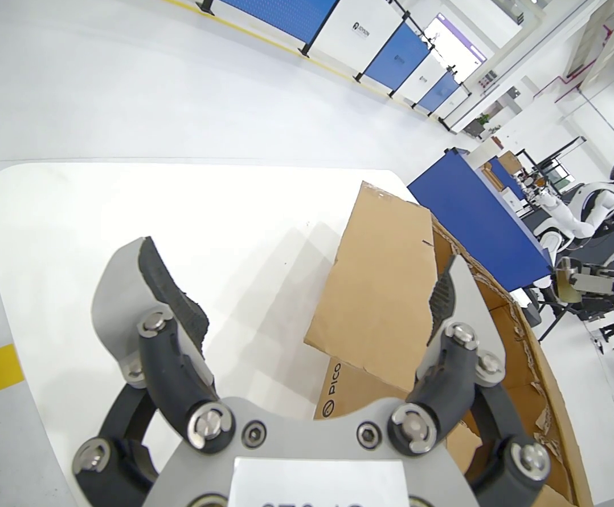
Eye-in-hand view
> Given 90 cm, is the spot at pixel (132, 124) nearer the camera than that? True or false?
False
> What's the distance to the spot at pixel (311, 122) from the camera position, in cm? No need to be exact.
237 cm
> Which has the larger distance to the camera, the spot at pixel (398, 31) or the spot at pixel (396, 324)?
The spot at pixel (398, 31)
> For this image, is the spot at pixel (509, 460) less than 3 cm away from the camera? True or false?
False
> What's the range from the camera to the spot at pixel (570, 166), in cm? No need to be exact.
521 cm
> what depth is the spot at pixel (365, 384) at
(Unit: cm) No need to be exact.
19 cm
